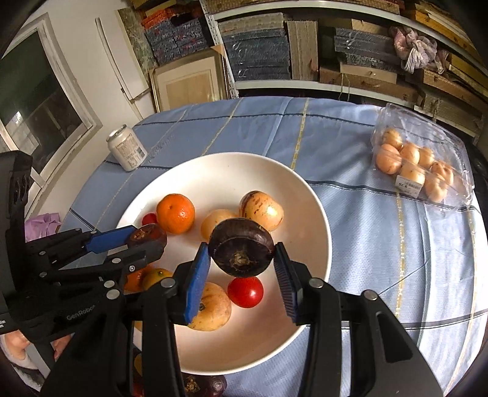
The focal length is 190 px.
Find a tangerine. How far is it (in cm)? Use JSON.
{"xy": [175, 213], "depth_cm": 19.3}
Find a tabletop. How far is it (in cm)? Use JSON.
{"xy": [366, 229], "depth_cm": 17.3}
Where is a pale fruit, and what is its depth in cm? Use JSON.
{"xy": [210, 307], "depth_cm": 12.9}
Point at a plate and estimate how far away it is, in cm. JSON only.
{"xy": [220, 171], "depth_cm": 25.0}
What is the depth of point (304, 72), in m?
0.87
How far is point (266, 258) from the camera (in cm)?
11.0
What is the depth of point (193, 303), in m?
0.07
